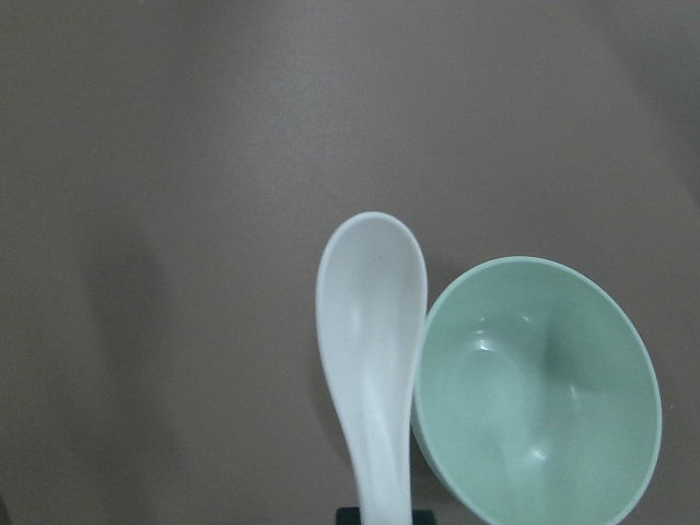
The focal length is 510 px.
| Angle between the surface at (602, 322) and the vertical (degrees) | 32 |
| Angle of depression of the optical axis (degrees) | 66 |
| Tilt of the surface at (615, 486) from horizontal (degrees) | 81 |
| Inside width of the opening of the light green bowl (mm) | 127 |
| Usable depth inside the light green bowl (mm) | 50 |
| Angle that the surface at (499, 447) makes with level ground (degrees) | 4 |
